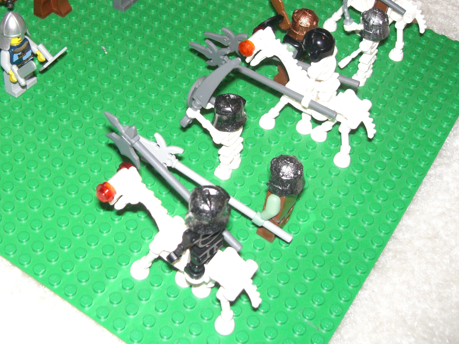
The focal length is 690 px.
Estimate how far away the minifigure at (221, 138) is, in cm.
30.5
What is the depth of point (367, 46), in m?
0.343
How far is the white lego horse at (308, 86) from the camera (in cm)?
32.0
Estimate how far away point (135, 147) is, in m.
0.268
